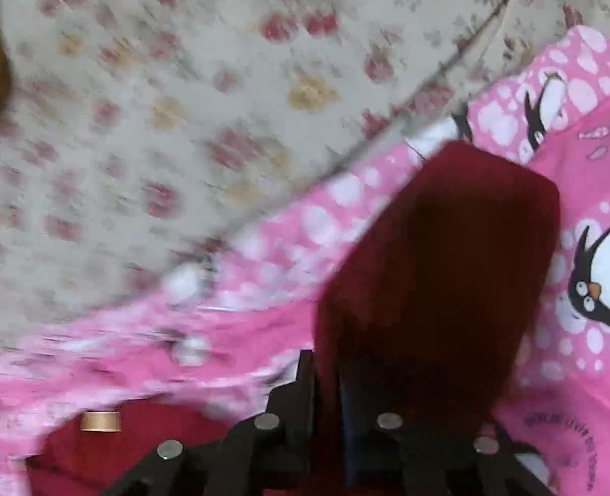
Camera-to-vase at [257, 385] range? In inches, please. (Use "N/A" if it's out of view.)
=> N/A
